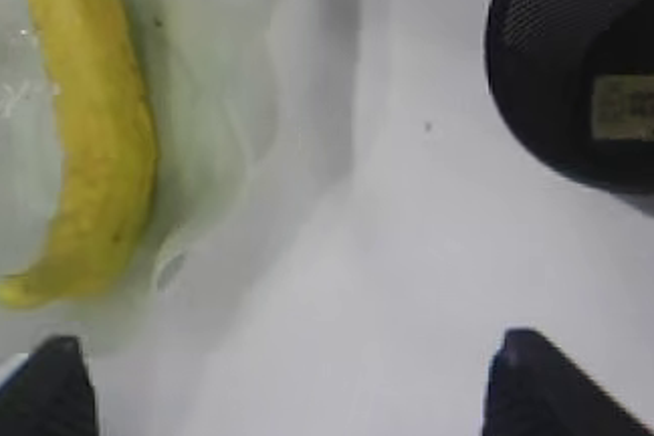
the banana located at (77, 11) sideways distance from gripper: 0.082 metres to the left.
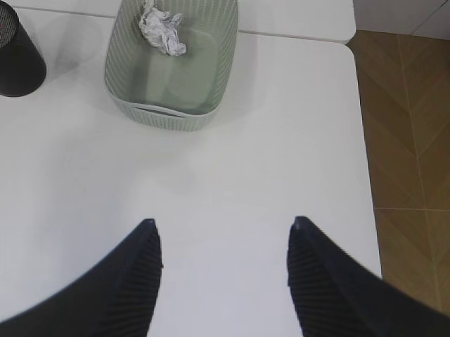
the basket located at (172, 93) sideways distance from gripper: 0.069 metres to the left.
